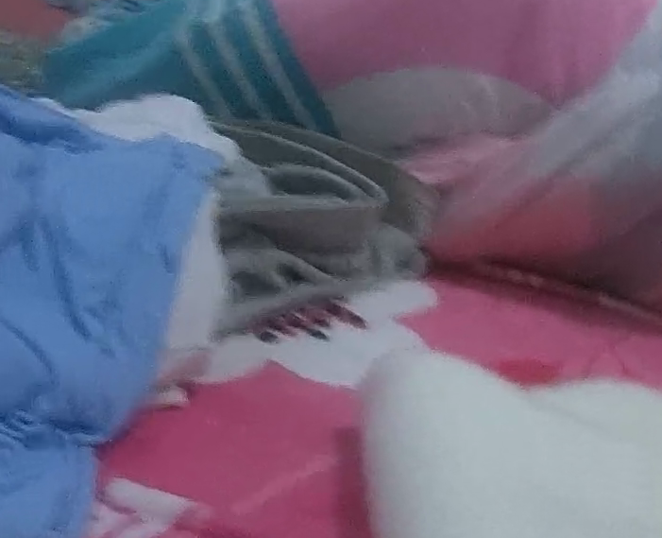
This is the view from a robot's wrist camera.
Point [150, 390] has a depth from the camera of 25.9 cm.
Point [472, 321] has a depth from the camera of 44.3 cm.
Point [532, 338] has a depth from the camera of 44.1 cm.
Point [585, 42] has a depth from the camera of 48.1 cm.
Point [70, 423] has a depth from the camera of 22.5 cm.
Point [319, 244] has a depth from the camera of 41.7 cm.
